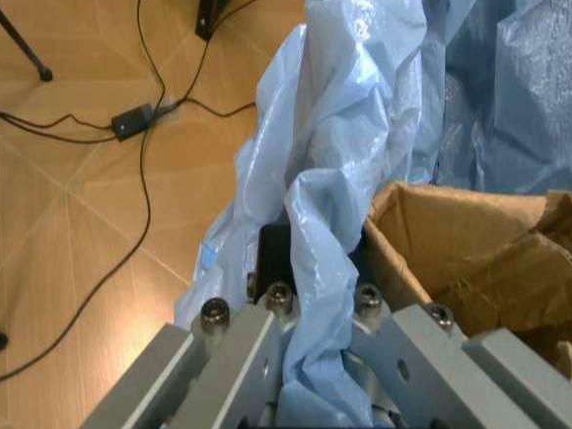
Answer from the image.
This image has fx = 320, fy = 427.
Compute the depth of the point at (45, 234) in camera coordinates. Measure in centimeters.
79.8

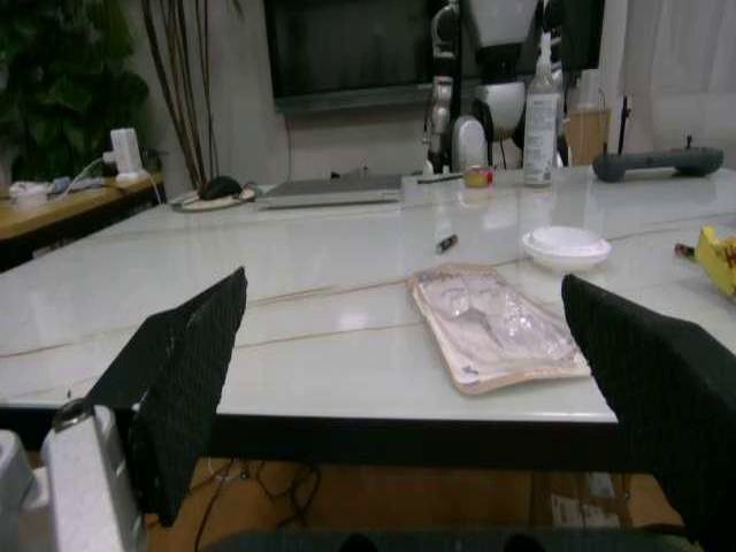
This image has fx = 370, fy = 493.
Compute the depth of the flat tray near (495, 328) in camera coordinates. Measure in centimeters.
31.9

